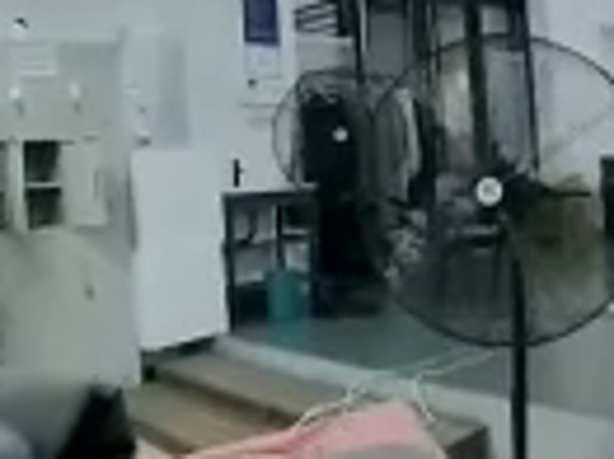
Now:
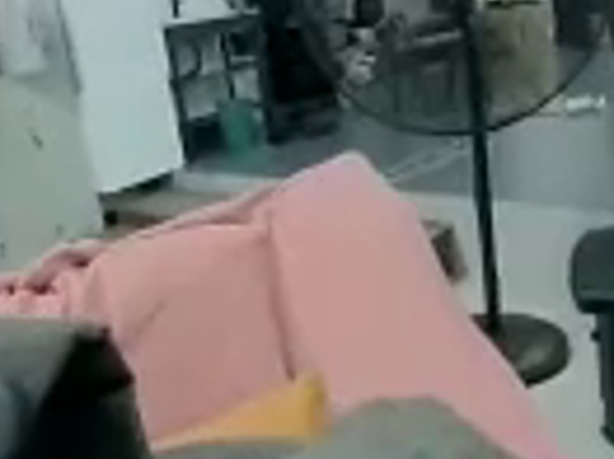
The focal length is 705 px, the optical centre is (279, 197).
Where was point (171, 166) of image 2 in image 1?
[214, 330]
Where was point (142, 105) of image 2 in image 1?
[194, 268]
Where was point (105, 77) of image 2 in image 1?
[162, 236]
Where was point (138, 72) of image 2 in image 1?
[194, 235]
